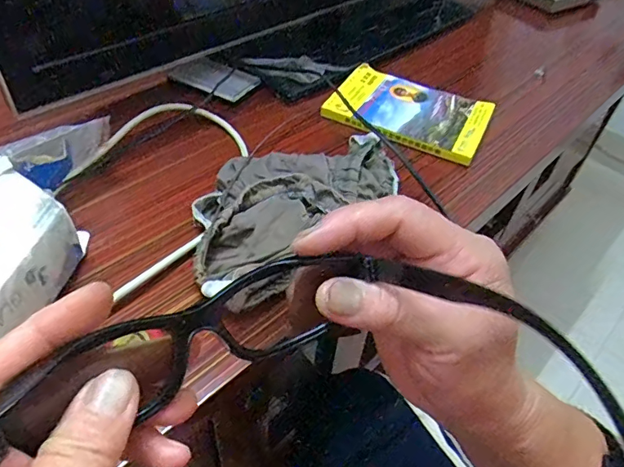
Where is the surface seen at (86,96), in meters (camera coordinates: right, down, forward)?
(-0.295, -0.180, 0.640)

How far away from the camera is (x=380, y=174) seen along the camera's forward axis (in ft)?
1.61

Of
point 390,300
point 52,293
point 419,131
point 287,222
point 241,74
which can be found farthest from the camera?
point 241,74

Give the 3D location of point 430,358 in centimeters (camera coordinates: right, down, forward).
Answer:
(5.2, 5.5, 21.3)

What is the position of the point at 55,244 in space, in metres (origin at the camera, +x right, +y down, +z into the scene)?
(-0.191, 0.008, 0.362)

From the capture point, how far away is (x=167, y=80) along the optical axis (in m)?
0.62

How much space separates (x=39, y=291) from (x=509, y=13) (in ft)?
3.36

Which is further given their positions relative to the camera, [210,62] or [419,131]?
[210,62]

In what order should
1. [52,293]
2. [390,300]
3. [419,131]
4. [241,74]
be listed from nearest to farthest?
[390,300] < [52,293] < [419,131] < [241,74]

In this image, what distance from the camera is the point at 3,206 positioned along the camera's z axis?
1.130 feet

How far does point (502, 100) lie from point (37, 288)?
1.35 metres

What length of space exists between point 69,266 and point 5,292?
7.5cm

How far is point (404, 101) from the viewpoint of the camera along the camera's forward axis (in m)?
0.63

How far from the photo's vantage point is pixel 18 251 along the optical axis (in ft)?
1.07

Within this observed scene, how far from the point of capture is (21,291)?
0.33 m

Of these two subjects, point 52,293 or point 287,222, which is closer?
point 52,293

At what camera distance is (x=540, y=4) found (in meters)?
0.88

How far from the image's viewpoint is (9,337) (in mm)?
157

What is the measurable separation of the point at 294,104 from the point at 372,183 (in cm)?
20.2

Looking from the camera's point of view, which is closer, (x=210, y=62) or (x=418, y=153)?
(x=418, y=153)

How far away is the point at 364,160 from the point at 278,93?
0.623ft

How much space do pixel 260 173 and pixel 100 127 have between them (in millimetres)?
153

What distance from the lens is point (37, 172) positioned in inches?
14.95
